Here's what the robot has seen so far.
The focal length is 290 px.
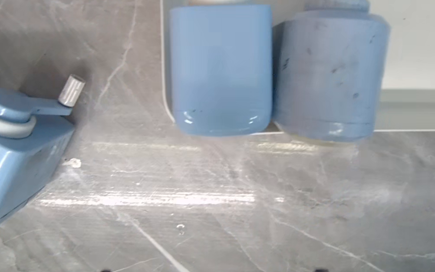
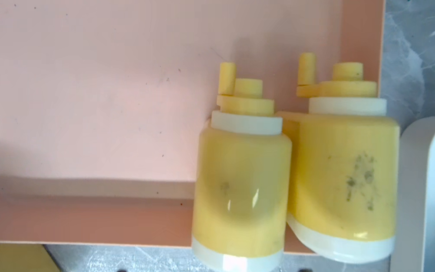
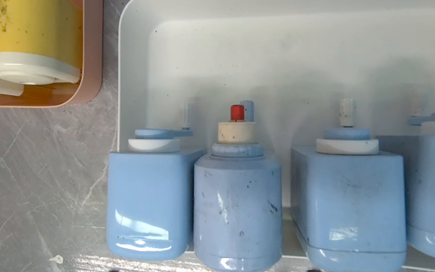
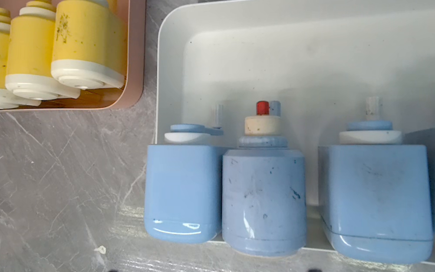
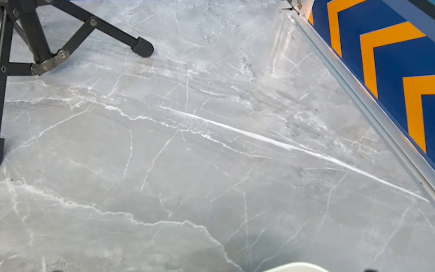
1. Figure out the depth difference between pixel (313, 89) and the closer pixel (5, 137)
Approximately 0.073 m
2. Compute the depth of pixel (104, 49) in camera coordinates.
Approximately 0.310 m
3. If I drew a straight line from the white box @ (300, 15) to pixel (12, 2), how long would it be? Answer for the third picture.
Approximately 0.215 m
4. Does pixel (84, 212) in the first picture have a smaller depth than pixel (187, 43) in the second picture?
No
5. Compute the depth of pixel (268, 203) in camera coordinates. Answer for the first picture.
Approximately 0.252 m
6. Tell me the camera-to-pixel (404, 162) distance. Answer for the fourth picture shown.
Approximately 0.168 m
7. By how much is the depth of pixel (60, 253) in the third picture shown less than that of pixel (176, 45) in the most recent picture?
0.048 m
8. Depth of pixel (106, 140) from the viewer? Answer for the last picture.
Approximately 0.240 m
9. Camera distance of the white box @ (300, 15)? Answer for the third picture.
Approximately 0.244 m
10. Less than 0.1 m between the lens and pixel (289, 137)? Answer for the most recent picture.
No
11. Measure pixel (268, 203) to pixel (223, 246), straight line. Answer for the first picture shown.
Approximately 0.053 m
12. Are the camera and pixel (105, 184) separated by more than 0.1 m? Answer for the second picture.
Yes
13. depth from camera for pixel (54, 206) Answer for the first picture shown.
Approximately 0.247 m
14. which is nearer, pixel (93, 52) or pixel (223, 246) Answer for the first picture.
Pixel (93, 52)
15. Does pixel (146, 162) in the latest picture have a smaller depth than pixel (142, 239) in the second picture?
No
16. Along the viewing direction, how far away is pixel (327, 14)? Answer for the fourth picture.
Approximately 0.250 m
